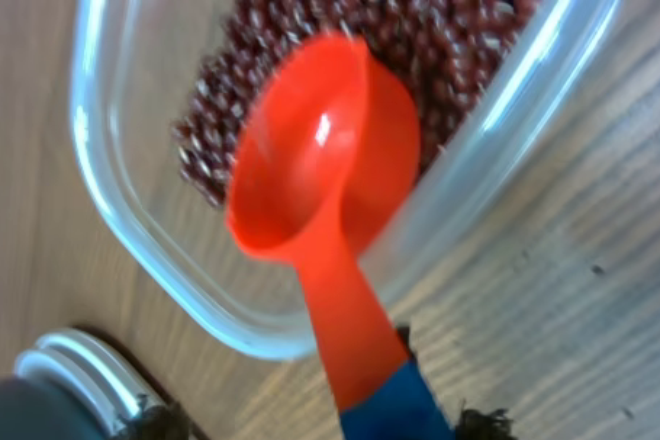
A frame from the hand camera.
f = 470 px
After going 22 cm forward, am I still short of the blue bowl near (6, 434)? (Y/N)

N.

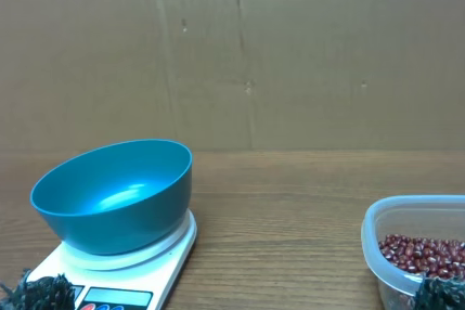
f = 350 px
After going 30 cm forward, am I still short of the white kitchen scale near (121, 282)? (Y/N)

N.

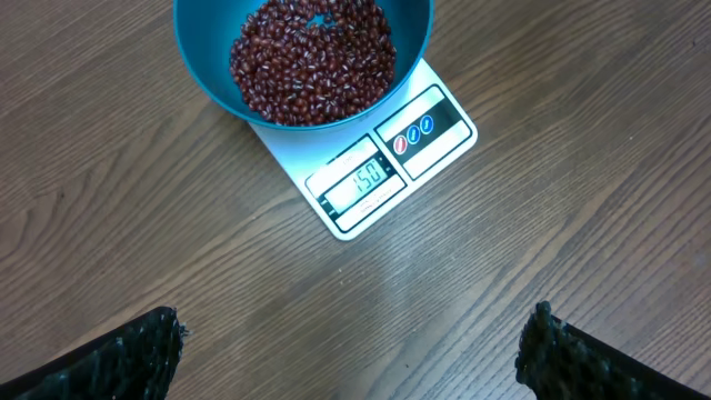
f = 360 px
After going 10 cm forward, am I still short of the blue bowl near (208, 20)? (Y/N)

Y.

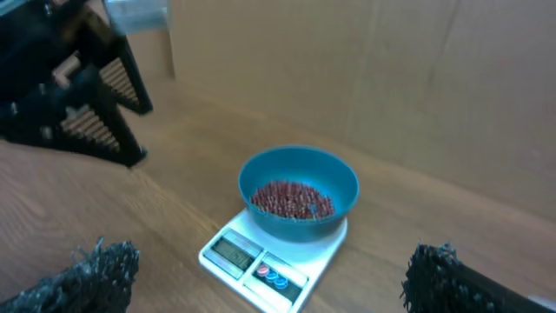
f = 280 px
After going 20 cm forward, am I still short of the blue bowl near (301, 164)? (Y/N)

Y.

